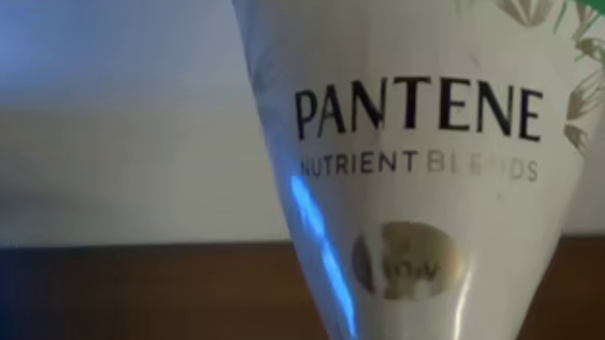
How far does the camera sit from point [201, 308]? About 34.7 cm.
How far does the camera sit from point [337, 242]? About 7.6 cm.
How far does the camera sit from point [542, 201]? About 7.5 cm.
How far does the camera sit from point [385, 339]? About 7.1 cm.
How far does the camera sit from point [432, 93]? About 7.3 cm.
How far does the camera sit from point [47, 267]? About 35.0 cm.
